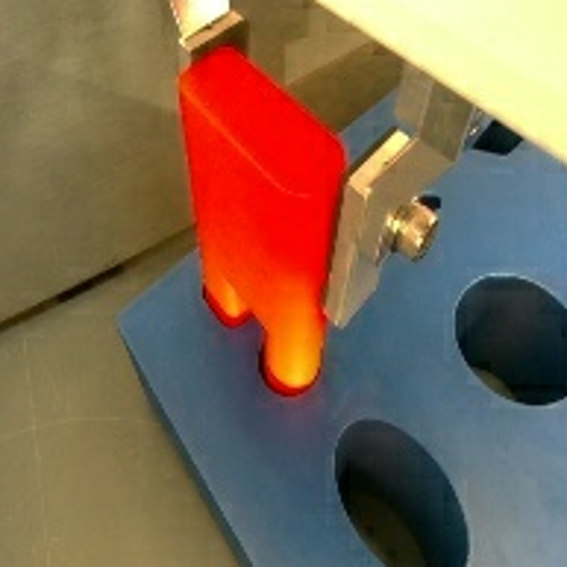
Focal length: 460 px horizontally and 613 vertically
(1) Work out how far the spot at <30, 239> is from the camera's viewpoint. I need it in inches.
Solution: 9.3
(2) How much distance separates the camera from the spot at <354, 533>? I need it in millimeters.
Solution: 164
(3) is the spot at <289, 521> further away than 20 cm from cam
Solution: No
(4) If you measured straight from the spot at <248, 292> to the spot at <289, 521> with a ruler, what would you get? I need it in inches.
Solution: 2.5
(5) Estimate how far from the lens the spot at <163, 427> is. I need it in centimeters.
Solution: 20.8
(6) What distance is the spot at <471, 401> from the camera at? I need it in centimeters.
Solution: 18.8
